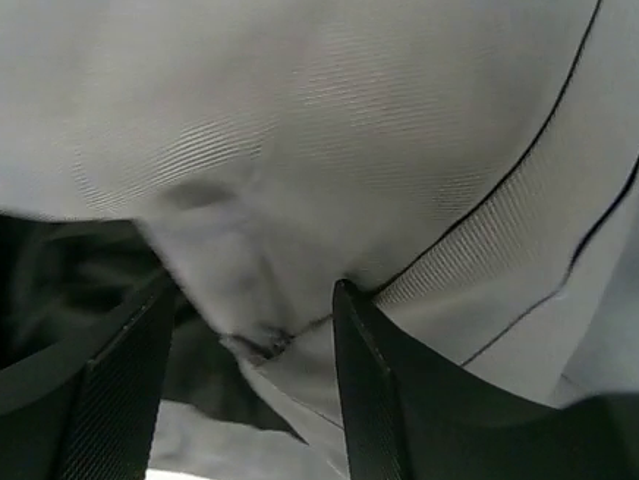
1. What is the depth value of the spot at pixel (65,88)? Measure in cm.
Roughly 15.2 centimeters from the viewpoint.
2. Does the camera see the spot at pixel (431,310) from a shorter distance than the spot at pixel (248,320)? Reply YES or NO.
YES
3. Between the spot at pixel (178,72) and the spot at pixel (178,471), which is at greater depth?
The spot at pixel (178,471).
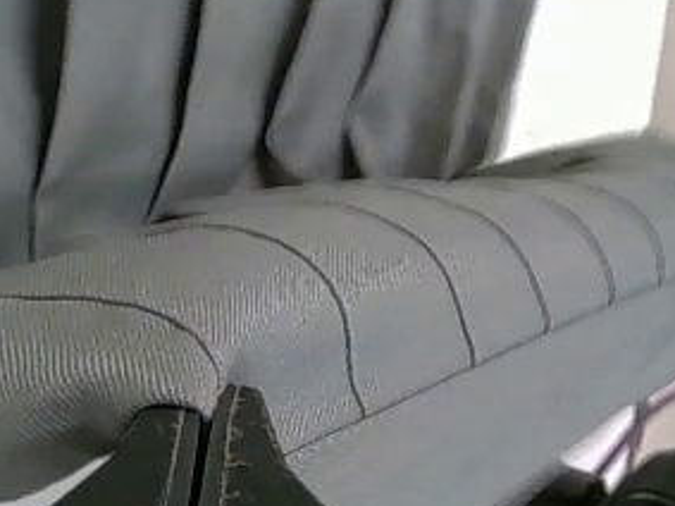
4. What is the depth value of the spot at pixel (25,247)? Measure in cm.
Roughly 25.7 centimeters from the viewpoint.
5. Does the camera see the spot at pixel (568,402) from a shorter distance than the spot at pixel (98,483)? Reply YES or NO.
NO
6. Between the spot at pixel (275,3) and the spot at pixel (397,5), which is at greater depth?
The spot at pixel (397,5).
